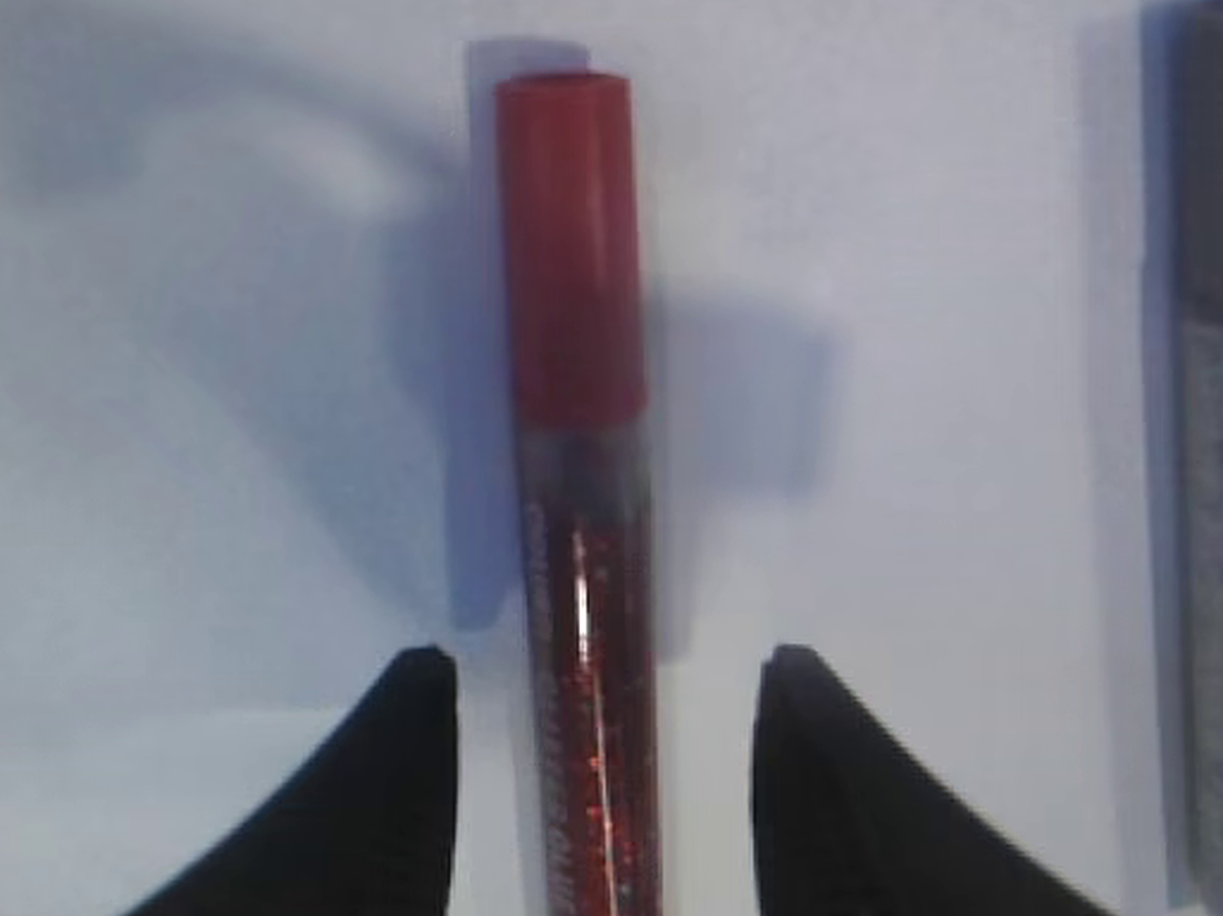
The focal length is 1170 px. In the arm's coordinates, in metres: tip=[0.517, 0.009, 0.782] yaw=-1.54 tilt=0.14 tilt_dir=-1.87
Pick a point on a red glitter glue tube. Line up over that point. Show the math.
Red glitter glue tube: at (587, 604)
Where the gripper would land: (602, 700)
Offset right in the picture ≈ -0.002 m
Offset up in the picture ≈ 0.011 m
Picture right, in the arm's axes = (cos(yaw), sin(yaw)) = (cos(-1.54), sin(-1.54)) = (0.031, -1.000)
Picture up, in the arm's axes = (-sin(yaw), cos(yaw)) = (1.000, 0.031)
Move = offset right * picture right + offset up * picture up = -0.002 * (0.031, -1.000) + 0.011 * (1.000, 0.031) = (0.011, 0.002) m
New position = tip + move = (0.517, 0.009) + (0.011, 0.002) = (0.528, 0.011) m
Length of the move = sqrt(0.011^2 + 0.002^2) = 0.011 m
Already lined up (within 0.02 m)? 0.011 < 0.02, so yes
